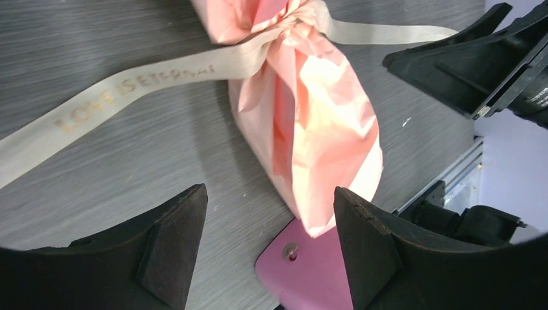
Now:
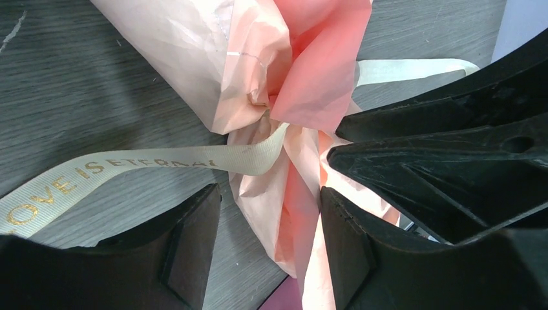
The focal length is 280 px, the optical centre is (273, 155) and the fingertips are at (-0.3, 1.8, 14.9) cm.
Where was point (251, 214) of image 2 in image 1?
[248, 128]
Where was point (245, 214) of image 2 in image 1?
[244, 131]
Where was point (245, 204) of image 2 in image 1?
[244, 119]
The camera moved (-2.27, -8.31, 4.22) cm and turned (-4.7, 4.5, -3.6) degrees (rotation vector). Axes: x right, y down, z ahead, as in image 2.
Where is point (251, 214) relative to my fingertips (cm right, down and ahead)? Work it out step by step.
Same point in image 1: (248, 128)
Lens distortion: small
With the camera's turn undone = (248, 128) rotated by (4.7, -4.5, 3.6) degrees = (228, 102)
Shift in y = 102 − 214 = -112 px
Pixels from centre = 102 − 155 = -53 px
Depth = (focal length × move down − pixels from centre × move ahead) / shift = (280 × (-8.31) − (-53) × 4.22) / (-112) = (-2326.8 − (-223.66)) / (-112) = -2103.14 / (-112) = 18.8 cm
Right of the camera = (x − centre x) × depth / focal length = (251 − 273) × 18.8 / 280 = -1.5 cm
Down from the camera = (y − centre y) × depth / focal length = (214 − 155) × 18.8 / 280 = 4.0 cm
Offset = (right, down, depth) − fingertips = (-1.5, 4.0, 18.8) − (-0.3, 1.8, 14.9) = (-1.2, 2.2, 3.9) cm
Between the fingers? no
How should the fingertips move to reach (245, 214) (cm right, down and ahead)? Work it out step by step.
Same point in image 1: (244, 131)
Lens distortion: small
With the camera's turn undone = (244, 131) rotated by (4.7, -4.5, 3.6) degrees = (223, 105)
Shift in y = 105 − 214 = -109 px
Pixels from centre = 105 − 155 = -50 px
Depth = (focal length × move down − pixels from centre × move ahead) / shift = (280 × (-8.31) − (-50) × 4.22) / (-109) = (-2326.8 − (-211)) / (-109) = -2115.8 / (-109) = 19.4 cm
Right of the camera = (x − centre x) × depth / focal length = (245 − 273) × 19.4 / 280 = -1.9 cm
Down from the camera = (y − centre y) × depth / focal length = (214 − 155) × 19.4 / 280 = 4.1 cm
Offset = (right, down, depth) − fingertips = (-1.9, 4.1, 19.4) − (-0.3, 1.8, 14.9) = (-1.6, 2.3, 4.5) cm
Between the fingers? no
